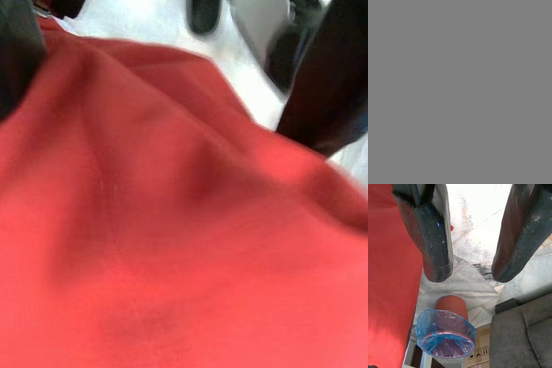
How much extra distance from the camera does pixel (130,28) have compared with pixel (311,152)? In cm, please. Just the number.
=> 49.7
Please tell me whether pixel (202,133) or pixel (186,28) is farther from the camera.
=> pixel (186,28)
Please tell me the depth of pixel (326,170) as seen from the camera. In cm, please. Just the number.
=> 7.8
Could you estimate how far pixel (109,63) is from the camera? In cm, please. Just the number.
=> 8.0
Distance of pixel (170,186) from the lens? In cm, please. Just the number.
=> 6.8
